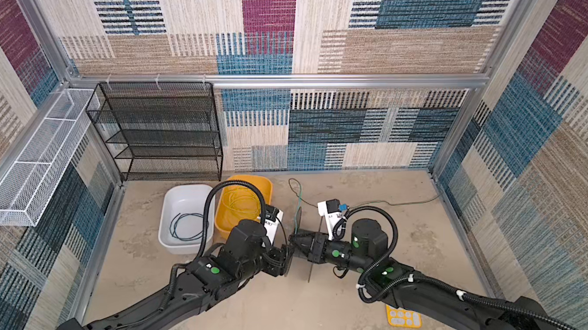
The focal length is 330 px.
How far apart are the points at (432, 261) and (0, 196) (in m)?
1.108
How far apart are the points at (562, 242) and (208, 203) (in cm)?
79.0
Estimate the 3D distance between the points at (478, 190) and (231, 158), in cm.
82.8
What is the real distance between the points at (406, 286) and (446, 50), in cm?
72.5
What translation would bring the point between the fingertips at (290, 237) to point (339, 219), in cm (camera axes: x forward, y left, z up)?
-5.7, -10.6, 4.6
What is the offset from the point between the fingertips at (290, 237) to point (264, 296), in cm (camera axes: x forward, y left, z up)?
13.4, 6.3, -17.9
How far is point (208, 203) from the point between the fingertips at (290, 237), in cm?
24.7
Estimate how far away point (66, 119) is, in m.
0.897
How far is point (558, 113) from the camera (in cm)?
75.3
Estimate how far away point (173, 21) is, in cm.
85.4
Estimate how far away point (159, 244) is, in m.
0.964
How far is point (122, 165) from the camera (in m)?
1.226
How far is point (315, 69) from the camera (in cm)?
98.0
